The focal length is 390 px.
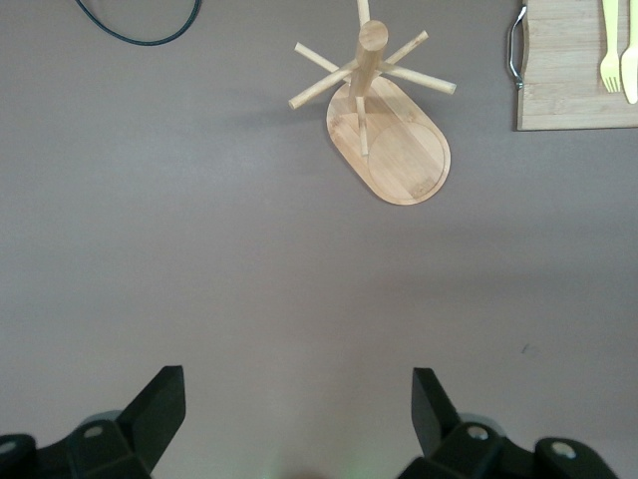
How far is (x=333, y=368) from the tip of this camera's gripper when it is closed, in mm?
523

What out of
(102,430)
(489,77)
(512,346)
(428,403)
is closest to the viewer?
(102,430)

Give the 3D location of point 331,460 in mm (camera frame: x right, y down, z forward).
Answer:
(17, 389, 691)

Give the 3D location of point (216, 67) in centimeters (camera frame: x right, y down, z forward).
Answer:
(-16.3, -27.4, 59.6)

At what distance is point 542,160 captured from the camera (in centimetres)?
60.3

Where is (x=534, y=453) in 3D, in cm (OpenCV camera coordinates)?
(5.5, 5.4, 9.8)

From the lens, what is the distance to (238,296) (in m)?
0.650

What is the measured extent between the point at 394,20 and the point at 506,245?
1.289ft

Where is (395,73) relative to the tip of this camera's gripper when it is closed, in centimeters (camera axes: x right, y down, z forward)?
(8.0, -22.5, 20.3)

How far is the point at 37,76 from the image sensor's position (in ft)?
1.987

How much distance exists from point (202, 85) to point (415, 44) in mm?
337

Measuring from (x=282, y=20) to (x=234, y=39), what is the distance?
0.079 m

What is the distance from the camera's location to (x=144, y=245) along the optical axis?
64.1 cm

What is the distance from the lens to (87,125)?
61.5 centimetres

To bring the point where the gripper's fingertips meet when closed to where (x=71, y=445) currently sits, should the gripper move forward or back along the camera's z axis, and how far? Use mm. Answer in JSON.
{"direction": "back", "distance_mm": 64}

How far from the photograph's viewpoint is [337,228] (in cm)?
62.8

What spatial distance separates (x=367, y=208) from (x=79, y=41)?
52.0cm

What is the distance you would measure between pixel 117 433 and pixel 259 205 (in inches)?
21.11

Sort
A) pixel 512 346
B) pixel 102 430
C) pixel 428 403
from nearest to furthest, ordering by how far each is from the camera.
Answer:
pixel 102 430
pixel 428 403
pixel 512 346

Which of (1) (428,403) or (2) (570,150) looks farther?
(2) (570,150)

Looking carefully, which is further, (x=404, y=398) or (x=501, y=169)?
(x=404, y=398)

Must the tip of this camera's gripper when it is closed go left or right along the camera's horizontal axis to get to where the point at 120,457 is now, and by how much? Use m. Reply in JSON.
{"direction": "left", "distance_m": 0.037}

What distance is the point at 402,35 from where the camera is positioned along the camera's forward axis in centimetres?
58.2

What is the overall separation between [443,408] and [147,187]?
0.619 meters

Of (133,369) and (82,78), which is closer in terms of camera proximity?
(82,78)

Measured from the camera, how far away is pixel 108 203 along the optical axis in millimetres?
632

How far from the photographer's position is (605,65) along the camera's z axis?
0.559m
